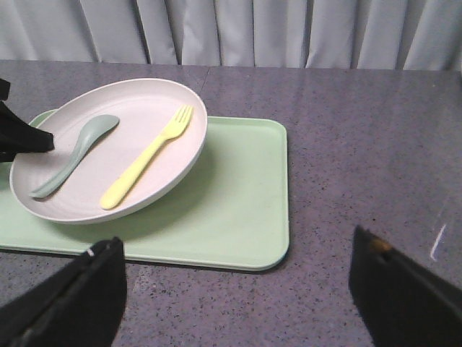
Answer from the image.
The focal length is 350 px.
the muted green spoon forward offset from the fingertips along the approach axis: 371 millimetres
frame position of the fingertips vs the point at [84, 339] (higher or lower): higher
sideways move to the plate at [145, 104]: 122 millimetres left
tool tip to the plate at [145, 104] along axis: 397 millimetres
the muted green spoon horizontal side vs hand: left
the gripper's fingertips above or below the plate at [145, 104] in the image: below
